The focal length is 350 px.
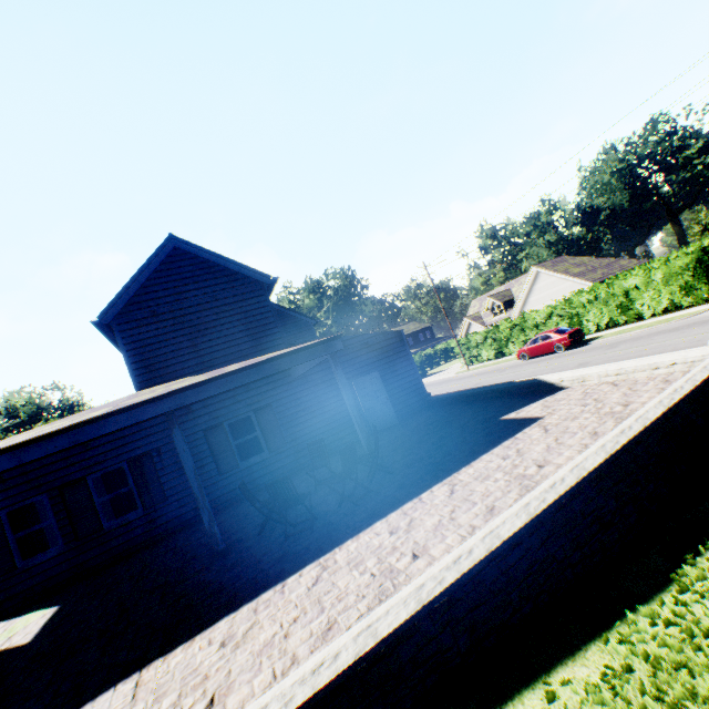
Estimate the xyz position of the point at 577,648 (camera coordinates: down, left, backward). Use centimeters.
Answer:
(255, -193, -307)

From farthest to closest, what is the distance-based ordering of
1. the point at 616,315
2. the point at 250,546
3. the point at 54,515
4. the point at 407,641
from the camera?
the point at 616,315
the point at 54,515
the point at 250,546
the point at 407,641

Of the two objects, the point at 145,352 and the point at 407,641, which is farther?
the point at 145,352

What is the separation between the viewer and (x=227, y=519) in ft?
32.4

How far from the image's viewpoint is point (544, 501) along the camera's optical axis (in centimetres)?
394

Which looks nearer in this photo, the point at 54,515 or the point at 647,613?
the point at 647,613

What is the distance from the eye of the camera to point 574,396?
834 cm

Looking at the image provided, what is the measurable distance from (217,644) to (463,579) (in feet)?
10.3

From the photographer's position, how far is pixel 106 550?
404 inches

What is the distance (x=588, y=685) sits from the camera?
8.71 feet

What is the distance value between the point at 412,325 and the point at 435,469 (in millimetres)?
72717

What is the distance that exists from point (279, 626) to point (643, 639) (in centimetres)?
355

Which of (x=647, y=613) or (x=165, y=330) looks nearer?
(x=647, y=613)

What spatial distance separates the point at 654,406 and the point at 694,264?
2276cm

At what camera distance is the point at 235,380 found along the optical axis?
25.4ft

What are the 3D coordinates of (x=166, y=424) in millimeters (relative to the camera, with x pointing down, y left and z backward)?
(2280, 6087, -11492)

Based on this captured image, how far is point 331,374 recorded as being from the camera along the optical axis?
551 inches

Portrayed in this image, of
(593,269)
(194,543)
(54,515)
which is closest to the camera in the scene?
(194,543)

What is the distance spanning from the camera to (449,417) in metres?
11.4

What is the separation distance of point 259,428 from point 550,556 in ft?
33.8

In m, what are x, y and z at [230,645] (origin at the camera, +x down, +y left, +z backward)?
(3.39, 1.44, -4.13)

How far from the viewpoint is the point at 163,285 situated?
12.3 metres

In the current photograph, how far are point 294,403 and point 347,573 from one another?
886cm
